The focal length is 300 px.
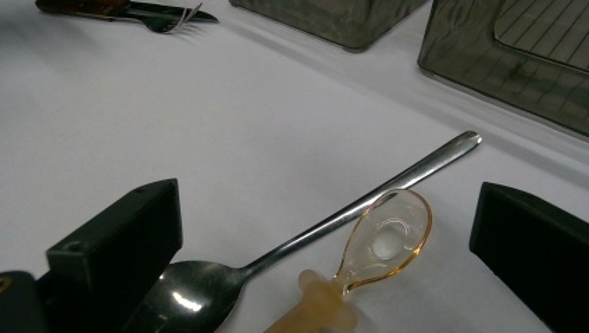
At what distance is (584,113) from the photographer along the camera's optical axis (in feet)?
0.47

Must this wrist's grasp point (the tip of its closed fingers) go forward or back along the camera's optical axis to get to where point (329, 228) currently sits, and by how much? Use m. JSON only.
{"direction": "forward", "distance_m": 0.022}

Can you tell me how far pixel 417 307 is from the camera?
0.11 m

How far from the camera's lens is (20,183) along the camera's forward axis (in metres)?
0.17

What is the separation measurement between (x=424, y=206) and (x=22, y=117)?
0.26 m

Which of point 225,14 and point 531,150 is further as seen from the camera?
point 225,14

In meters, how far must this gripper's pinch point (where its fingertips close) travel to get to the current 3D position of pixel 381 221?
0.04

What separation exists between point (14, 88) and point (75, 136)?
97 mm

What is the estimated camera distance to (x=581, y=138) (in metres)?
0.15

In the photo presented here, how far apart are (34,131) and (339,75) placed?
0.20 m

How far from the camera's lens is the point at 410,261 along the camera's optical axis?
120 mm

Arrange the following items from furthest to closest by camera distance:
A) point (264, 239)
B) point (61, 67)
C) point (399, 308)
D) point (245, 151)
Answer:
point (61, 67)
point (245, 151)
point (264, 239)
point (399, 308)

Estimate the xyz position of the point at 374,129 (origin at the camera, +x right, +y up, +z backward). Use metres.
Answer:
(0.044, 0.020, -0.167)

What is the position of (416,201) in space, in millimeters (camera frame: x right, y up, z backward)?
(55, -16, -137)

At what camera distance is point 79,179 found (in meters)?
0.17

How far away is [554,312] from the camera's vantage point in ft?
0.20

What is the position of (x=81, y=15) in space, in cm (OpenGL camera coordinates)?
(-20.7, 14.7, -29.1)

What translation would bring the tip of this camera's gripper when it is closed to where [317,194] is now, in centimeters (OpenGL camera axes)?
(0.2, -0.7, -3.4)

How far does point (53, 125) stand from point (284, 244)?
7.14 inches

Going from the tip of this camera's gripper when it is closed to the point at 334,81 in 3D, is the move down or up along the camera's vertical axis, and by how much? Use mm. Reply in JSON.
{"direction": "up", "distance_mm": 62}

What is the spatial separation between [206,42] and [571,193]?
9.78 inches

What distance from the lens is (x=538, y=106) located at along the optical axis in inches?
6.19

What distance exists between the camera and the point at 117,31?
0.27 meters

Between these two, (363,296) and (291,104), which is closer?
(363,296)

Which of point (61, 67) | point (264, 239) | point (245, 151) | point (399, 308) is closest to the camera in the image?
point (399, 308)

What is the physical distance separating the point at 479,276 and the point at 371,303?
0.04 m

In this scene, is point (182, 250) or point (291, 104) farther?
point (291, 104)
